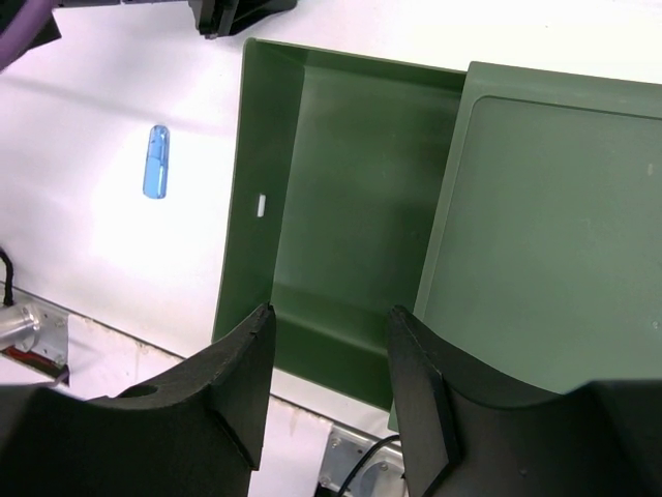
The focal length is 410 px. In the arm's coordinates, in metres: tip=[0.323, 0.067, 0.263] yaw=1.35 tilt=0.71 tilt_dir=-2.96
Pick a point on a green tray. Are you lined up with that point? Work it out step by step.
Green tray: at (343, 142)
Going straight down, the gripper lands at: (395, 246)
Gap right in the image: about -0.036 m
Gap up in the image: about 0.069 m
Image right, in the arm's axes = (cos(yaw), sin(yaw)) = (cos(1.35), sin(1.35)) = (0.219, 0.976)
Image up, in the arm's axes = (-sin(yaw), cos(yaw)) = (-0.976, 0.219)
Move = gap right * image right + gap up * image up = -0.036 * (0.219, 0.976) + 0.069 * (-0.976, 0.219) = (-0.075, -0.020) m
Goal = tip + move = (0.323, 0.067) + (-0.075, -0.020) = (0.248, 0.047) m
Length of the move = sqrt((-0.075)^2 + (-0.020)^2) = 0.078 m
Lined up (within 0.02 m)? 0.078 >= 0.02, so no
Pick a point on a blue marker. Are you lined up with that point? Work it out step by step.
Blue marker: at (155, 183)
Going straight down, the gripper lands at: (395, 246)
Gap right in the image: about -0.311 m
Gap up in the image: about 0.034 m
Image right, in the arm's axes = (cos(yaw), sin(yaw)) = (cos(1.35), sin(1.35)) = (0.219, 0.976)
Image up, in the arm's axes = (-sin(yaw), cos(yaw)) = (-0.976, 0.219)
Move = gap right * image right + gap up * image up = -0.311 * (0.219, 0.976) + 0.034 * (-0.976, 0.219) = (-0.101, -0.296) m
Goal = tip + move = (0.323, 0.067) + (-0.101, -0.296) = (0.222, -0.229) m
Length of the move = sqrt((-0.101)^2 + (-0.296)^2) = 0.313 m
Lined up (within 0.02 m)? 0.313 >= 0.02, so no
